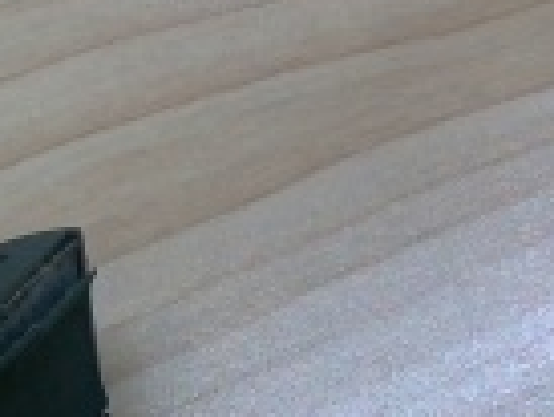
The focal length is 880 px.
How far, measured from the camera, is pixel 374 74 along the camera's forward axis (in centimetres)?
12.6

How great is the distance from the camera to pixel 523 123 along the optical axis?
120mm

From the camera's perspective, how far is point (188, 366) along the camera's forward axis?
10.7cm

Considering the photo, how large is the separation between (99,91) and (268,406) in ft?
0.17

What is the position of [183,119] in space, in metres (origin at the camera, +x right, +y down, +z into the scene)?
(-0.012, -0.012, 0.125)

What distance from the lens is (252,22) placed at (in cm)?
13.3

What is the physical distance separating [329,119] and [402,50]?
0.052ft

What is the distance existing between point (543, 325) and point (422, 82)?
4.0 cm

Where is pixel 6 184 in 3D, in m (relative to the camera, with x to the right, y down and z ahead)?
(-0.035, -0.003, 0.122)

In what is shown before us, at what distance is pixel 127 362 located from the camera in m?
0.11

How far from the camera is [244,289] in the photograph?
11.1 cm

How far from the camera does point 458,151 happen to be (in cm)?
11.8

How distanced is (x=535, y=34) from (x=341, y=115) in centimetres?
3.2

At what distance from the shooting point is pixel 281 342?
0.11 metres

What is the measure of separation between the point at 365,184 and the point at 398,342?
0.02 m

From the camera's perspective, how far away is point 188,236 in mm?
116

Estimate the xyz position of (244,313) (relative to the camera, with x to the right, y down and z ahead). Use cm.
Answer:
(-0.4, 1.3, 11.0)
